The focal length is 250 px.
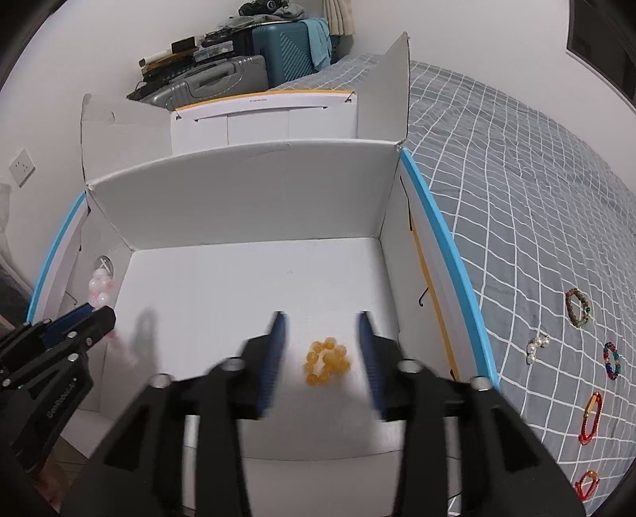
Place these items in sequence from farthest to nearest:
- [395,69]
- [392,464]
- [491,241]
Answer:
1. [491,241]
2. [395,69]
3. [392,464]

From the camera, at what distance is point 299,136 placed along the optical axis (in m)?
0.375

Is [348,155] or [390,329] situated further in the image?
[390,329]

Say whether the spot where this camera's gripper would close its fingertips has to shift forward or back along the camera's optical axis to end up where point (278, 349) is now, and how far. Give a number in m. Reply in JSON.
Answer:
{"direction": "back", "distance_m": 0.032}

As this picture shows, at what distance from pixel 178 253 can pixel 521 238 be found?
18.45 inches

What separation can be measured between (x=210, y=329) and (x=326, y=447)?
5.91 inches

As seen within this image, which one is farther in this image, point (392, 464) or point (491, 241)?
point (491, 241)

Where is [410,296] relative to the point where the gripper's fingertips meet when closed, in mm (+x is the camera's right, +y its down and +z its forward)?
(67, -7, 54)

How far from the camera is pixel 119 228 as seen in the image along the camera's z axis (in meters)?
0.225

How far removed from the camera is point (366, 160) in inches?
7.56

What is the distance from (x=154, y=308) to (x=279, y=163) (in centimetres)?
20.2

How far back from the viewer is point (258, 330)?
0.213 m

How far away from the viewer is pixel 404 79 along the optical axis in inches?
6.32

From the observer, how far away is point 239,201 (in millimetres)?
220

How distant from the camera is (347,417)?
169 millimetres

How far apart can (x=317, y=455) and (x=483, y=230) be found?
0.324 m

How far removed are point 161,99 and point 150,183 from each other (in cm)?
48.9

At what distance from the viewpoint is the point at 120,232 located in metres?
0.230

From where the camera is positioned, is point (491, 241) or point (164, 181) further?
point (491, 241)

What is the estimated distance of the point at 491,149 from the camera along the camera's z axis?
0.459 meters

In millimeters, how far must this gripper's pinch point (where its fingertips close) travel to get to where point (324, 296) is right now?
104

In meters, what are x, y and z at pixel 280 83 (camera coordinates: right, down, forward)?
(-0.162, -0.643, 0.719)

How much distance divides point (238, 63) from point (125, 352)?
814 millimetres

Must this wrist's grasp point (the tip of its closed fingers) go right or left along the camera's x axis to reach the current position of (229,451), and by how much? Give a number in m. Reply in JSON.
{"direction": "left", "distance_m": 0.024}

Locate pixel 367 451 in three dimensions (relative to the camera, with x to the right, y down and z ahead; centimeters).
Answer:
(3.5, 15.6, 15.1)

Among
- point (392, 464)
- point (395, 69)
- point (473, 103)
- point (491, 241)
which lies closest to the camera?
point (392, 464)

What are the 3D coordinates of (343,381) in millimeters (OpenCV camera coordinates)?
(16, 102, 187)
